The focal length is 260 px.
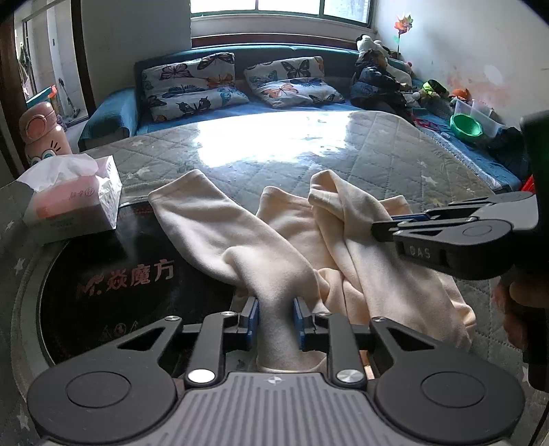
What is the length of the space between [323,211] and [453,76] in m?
2.451

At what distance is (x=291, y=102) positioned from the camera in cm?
139.4

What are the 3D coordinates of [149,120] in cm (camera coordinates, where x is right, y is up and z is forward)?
(-74.3, 71.3, 125.0)

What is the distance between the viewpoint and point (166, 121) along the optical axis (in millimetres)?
1234

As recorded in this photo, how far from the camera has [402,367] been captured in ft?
0.196

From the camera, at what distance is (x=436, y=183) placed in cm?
34.9

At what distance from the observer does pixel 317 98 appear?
1.471m

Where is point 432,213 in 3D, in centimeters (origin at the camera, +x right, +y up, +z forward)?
(13.5, 2.4, 19.1)

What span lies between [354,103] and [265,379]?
6.257ft

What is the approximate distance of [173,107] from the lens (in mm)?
1229

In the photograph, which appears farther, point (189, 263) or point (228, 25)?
point (228, 25)

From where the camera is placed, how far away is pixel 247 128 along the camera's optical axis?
429mm

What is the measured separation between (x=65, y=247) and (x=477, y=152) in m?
2.003

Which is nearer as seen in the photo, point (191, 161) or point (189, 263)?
point (189, 263)

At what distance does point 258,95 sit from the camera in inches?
57.46

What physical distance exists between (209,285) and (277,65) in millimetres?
1774

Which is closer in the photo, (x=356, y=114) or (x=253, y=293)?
(x=253, y=293)

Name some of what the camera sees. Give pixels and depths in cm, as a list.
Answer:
- black hotplate (103, 274): 21.9 cm
- cream trousers (309, 247): 24.2 cm
